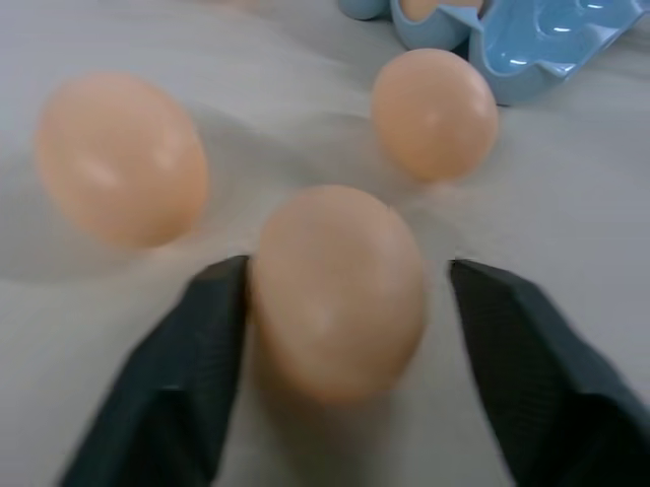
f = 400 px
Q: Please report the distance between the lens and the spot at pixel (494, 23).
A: 18.1 cm.
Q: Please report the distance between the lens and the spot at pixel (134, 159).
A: 9.1 cm.
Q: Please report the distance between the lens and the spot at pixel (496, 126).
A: 13.3 cm.
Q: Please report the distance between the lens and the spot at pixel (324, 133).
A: 15.6 cm.
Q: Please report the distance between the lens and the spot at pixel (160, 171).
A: 9.3 cm.
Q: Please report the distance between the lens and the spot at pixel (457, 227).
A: 13.7 cm.
